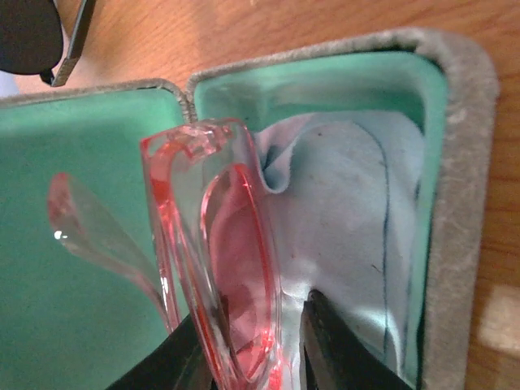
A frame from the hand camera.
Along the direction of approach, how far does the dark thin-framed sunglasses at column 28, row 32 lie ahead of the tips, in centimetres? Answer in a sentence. Depth-wise, along the approach, the dark thin-framed sunglasses at column 28, row 32 lies in front of the fingers by 13.3 cm.
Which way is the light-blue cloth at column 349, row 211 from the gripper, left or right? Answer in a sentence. In this image, the light-blue cloth at column 349, row 211 sits on the gripper's right.
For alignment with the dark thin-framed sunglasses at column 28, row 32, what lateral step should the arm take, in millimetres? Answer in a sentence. To line the gripper up with the dark thin-framed sunglasses at column 28, row 32, it needs to move 137 mm left.
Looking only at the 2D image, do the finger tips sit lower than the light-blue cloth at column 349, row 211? Yes.
